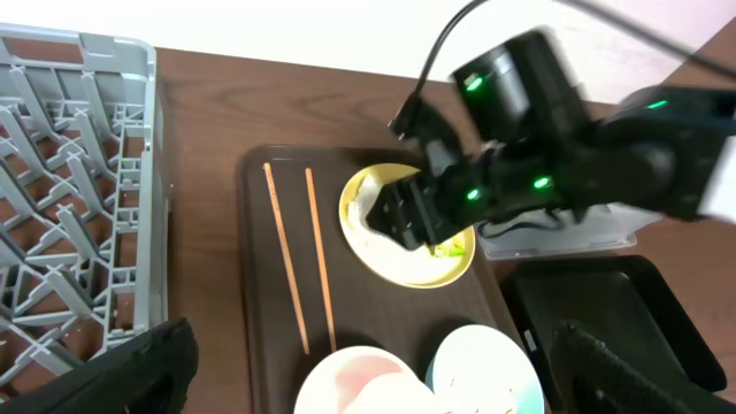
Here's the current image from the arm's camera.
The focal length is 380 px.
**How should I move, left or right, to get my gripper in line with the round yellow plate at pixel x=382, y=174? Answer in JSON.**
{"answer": "right"}

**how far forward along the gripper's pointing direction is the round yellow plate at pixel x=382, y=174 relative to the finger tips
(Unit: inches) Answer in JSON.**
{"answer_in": 15.9}

